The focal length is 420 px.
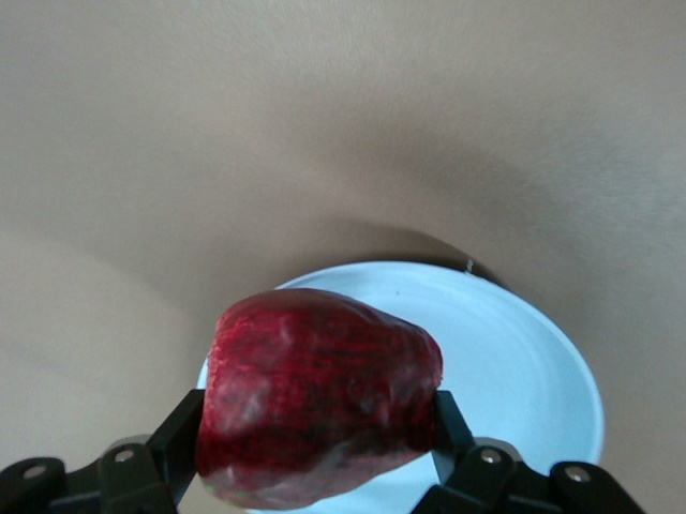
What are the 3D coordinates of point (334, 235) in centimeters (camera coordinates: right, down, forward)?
(-0.5, -1.2, 19.4)

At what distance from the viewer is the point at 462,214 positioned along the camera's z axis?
186 millimetres

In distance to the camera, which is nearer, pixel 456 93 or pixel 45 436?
pixel 456 93

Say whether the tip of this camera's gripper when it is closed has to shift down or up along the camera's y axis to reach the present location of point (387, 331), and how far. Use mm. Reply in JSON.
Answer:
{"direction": "up", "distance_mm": 40}

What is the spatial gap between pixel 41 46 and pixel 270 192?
4.42 inches

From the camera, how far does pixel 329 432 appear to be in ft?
0.37

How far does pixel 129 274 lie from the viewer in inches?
8.48

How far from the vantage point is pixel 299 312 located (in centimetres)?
12.4

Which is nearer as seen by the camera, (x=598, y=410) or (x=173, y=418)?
(x=173, y=418)

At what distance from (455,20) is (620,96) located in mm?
72

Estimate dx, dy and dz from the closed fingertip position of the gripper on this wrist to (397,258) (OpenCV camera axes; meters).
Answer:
(0.034, -0.064, 0.032)

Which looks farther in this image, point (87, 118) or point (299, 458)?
point (87, 118)

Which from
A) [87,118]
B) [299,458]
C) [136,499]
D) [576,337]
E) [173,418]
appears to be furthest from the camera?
[576,337]

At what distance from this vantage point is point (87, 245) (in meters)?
0.21

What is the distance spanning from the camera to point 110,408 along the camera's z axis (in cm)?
25.6

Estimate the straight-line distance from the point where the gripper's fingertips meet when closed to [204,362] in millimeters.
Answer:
99

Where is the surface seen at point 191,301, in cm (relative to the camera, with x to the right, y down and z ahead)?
(-8.2, 2.1, 21.8)

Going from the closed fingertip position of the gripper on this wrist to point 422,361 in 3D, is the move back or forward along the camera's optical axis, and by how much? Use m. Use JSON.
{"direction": "back", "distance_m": 0.026}

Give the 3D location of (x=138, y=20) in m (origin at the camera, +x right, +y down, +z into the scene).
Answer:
(-0.084, -0.097, 0.166)

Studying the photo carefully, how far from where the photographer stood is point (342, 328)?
0.12m

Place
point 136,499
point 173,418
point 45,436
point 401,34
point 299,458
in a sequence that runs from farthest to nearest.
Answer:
point 45,436 → point 401,34 → point 173,418 → point 299,458 → point 136,499

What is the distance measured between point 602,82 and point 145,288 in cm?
22.9

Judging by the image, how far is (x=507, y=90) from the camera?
0.16 metres

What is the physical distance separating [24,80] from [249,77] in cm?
10.1

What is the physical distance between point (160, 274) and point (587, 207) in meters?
0.21

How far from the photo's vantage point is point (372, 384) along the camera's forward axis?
0.12 m

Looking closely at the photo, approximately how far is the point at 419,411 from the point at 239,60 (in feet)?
0.50
